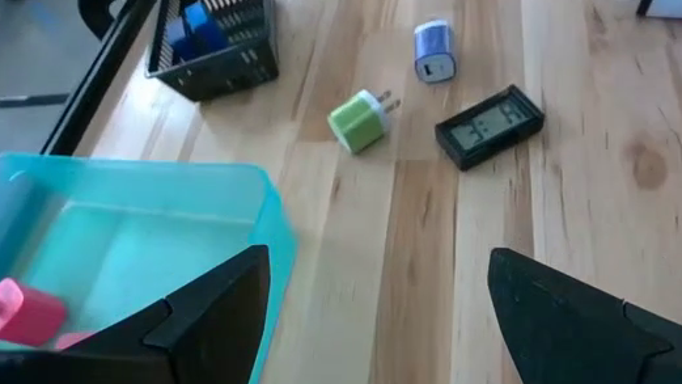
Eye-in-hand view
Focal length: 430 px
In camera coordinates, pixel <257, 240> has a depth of 23.7 centimeters.
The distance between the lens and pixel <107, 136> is 41.3 centimeters.
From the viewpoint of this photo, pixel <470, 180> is 27.9 centimeters away.
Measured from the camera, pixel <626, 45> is 29.7 centimeters away.
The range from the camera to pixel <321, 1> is 42.5 centimeters.
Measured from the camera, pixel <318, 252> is 28.4 centimeters away.
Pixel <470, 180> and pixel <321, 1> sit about 25.5 centimeters from each other.
